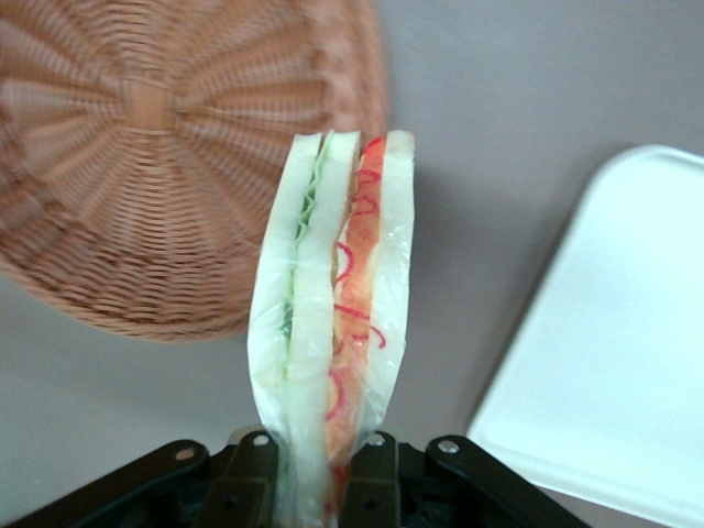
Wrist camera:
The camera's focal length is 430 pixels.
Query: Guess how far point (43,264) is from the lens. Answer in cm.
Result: 28.9 centimetres, roughly.
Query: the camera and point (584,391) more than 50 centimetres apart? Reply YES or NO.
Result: NO
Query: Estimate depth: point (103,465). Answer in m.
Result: About 0.415 metres.
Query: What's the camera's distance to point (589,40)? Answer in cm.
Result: Its depth is about 24.0 centimetres.
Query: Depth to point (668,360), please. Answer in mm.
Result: Depth: 304 millimetres.
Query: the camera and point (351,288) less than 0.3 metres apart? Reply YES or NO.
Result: YES
